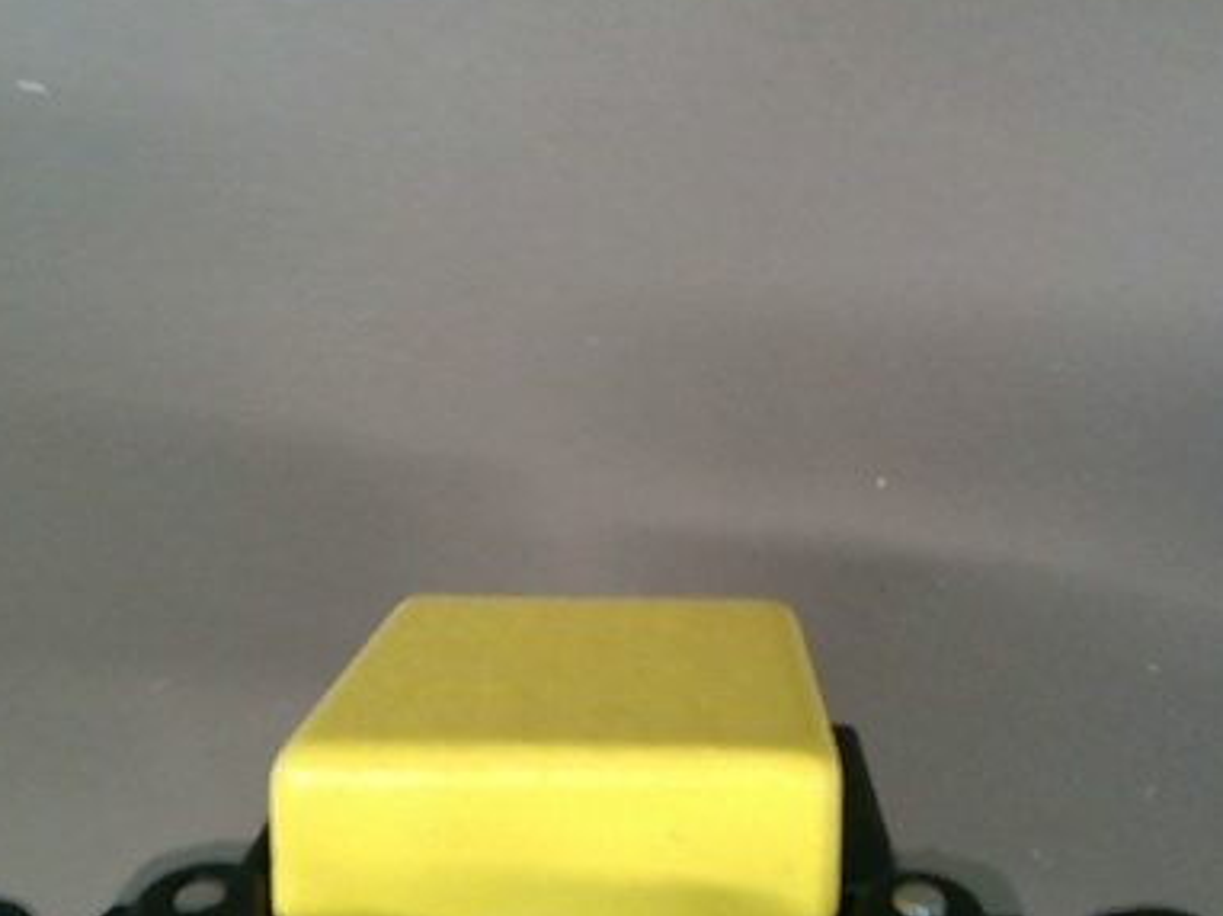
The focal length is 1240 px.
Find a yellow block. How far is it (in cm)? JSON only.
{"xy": [558, 808], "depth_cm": 10.7}
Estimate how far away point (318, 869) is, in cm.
10.8
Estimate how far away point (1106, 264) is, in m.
0.229
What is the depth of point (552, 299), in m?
0.234
